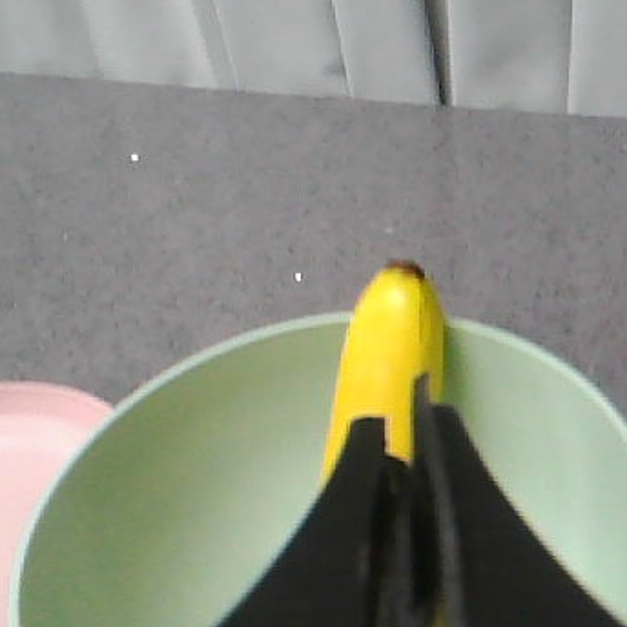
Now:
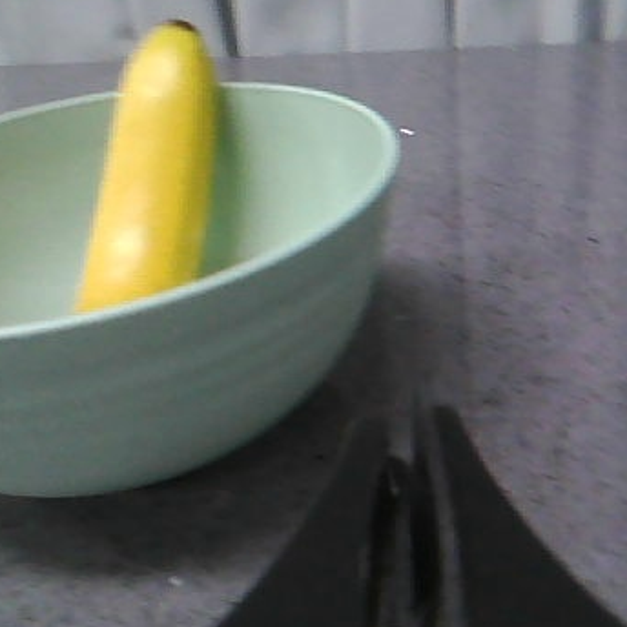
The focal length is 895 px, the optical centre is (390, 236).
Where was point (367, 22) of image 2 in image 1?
[589, 84]
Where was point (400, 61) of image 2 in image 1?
[622, 134]
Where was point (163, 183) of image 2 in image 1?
hidden
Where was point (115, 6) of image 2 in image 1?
[327, 44]
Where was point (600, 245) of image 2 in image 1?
out of view
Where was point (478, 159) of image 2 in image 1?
out of view
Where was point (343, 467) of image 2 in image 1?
on the gripper
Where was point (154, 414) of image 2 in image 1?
out of view
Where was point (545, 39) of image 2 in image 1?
out of view
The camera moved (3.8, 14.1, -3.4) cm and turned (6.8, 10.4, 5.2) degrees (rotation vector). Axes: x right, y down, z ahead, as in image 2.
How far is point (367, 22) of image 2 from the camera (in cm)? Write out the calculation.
Same point in image 1: (589, 84)
Lens distortion: small
Without the rotation = (589, 84) rotated by (-6.8, -10.4, -5.2) degrees = (413, 184)
Parallax in y = 184 - 22 = 162 px
Pixels from centre = 184 - 236 = -52 px
Depth = (focal length × move down - pixels from centre × move ahead) / parallax = (895 × 14.1 - (-52) × (-3.4)) / 162 = (12619.5 - 176.8) / 162 = 12442.7 / 162 = 76.8 cm
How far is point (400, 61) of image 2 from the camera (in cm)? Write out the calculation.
Same point in image 1: (622, 134)
Lens distortion: small
Without the rotation = (622, 134) rotated by (-6.8, -10.4, -5.2) degrees = (449, 230)
Parallax in y = 230 - 61 = 169 px
Pixels from centre = 230 - 236 = -6 px
Depth = (focal length × move down - pixels from centre × move ahead) / parallax = (895 × 14.1 - (-6) × (-3.4)) / 169 = (12619.5 - 20.4) / 169 = 12599.1 / 169 = 74.6 cm
